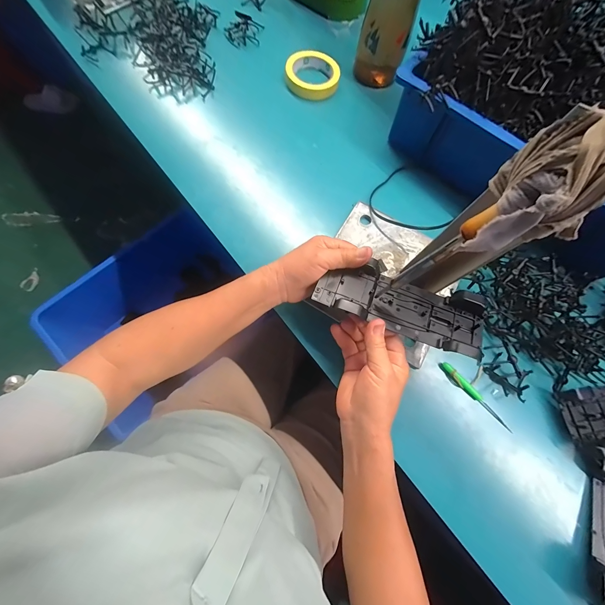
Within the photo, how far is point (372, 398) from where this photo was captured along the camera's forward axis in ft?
0.884

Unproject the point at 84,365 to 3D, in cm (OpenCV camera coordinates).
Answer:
(-22.8, 6.6, 27.7)

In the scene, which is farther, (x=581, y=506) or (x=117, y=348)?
(x=581, y=506)

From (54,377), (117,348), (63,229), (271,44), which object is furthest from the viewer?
(63,229)

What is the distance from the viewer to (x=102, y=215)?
113.3 cm

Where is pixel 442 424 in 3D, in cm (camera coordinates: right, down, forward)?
(18.3, 16.0, 34.7)

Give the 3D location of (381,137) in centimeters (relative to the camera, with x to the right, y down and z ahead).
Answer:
(14.7, -30.9, 49.6)

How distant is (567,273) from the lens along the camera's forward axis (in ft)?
1.274

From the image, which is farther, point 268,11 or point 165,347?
point 268,11

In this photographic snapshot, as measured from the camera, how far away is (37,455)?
0.623 feet

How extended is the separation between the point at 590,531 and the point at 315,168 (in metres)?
0.612

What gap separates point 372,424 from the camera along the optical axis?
0.885 feet

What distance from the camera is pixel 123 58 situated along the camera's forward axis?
50.0cm

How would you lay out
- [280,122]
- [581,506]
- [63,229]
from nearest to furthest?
1. [581,506]
2. [280,122]
3. [63,229]

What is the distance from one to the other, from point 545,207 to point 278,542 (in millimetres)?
336

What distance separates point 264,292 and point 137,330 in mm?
149

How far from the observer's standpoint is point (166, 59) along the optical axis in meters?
0.482

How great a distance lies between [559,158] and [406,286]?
180 mm

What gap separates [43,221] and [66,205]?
0.114 meters

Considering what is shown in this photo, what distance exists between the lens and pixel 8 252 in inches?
41.34

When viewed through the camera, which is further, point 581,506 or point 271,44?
point 271,44

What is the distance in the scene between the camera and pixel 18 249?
107.4 cm

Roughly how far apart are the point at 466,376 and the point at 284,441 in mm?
319
